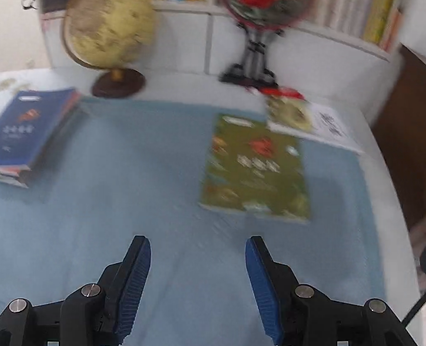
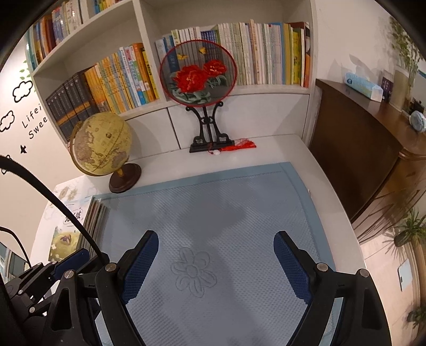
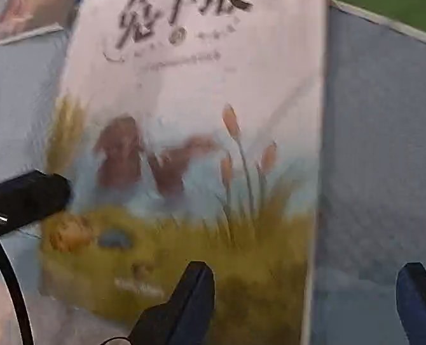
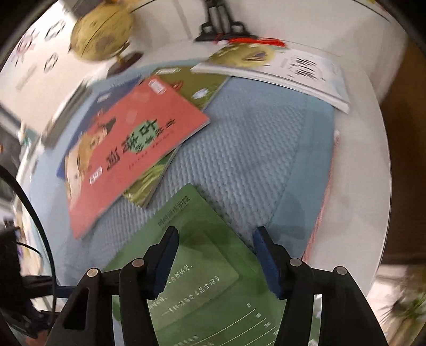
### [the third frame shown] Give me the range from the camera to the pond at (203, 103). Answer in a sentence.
Looking through the camera, the pond at (203, 103) is about 0.175 metres away.

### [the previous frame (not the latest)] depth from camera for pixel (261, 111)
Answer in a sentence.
The estimated depth of pixel (261, 111) from the camera is 0.158 metres.

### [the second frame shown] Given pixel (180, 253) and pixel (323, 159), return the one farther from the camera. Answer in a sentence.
Ranking pixel (180, 253) and pixel (323, 159) by depth, the farther comes out as pixel (323, 159).

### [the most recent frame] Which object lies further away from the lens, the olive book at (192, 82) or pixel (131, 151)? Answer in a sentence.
For the olive book at (192, 82) versus pixel (131, 151), the deeper object is the olive book at (192, 82).

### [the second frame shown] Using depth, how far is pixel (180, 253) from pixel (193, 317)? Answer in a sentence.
The 3D distance between pixel (180, 253) and pixel (193, 317) comes to 0.141 metres.

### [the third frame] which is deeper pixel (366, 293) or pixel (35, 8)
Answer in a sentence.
Comparing pixel (35, 8) and pixel (366, 293), the more distant object is pixel (35, 8).

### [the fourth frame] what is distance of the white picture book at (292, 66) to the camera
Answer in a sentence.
Looking through the camera, the white picture book at (292, 66) is about 0.158 metres away.

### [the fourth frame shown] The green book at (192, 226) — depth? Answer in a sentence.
The green book at (192, 226) lies at roughly 0.124 metres from the camera.

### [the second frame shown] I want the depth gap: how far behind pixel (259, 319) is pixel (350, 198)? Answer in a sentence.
Pixel (350, 198) is more remote from the camera than pixel (259, 319) by 0.139 metres.

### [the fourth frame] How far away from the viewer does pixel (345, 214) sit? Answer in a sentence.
Pixel (345, 214) has a depth from the camera of 0.099 metres.

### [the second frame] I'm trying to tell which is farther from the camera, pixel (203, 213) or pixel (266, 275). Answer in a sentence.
Between pixel (203, 213) and pixel (266, 275), the greater distance from the camera belongs to pixel (203, 213).

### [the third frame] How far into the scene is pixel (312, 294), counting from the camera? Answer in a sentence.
The depth of pixel (312, 294) is 0.134 metres.

